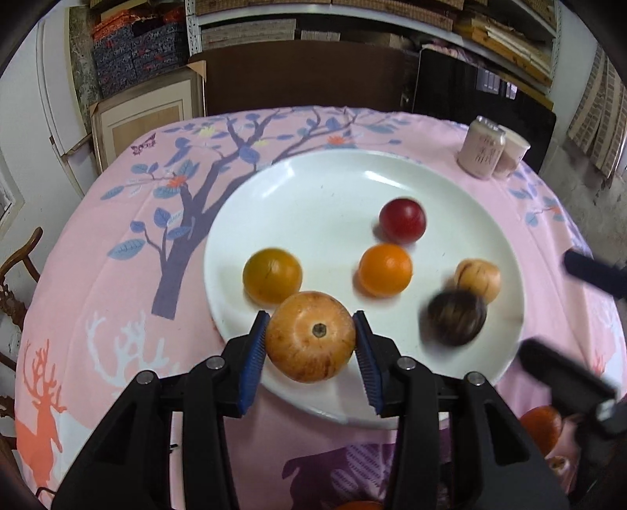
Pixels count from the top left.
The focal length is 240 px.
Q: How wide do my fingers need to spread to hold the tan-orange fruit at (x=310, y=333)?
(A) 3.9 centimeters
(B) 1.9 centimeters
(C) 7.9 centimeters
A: A
